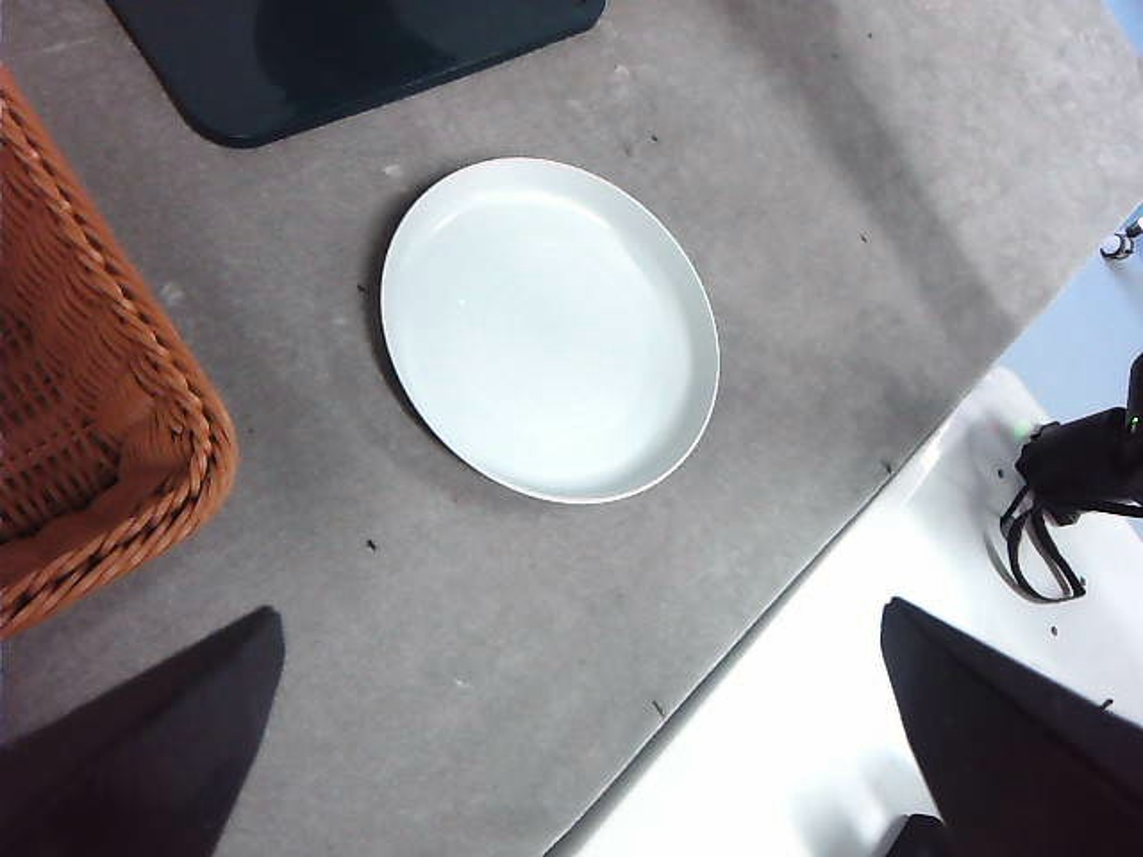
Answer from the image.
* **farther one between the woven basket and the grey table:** grey table
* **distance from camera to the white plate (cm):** 42.2
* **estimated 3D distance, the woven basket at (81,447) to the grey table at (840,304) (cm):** 42.8
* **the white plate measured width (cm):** 18.7
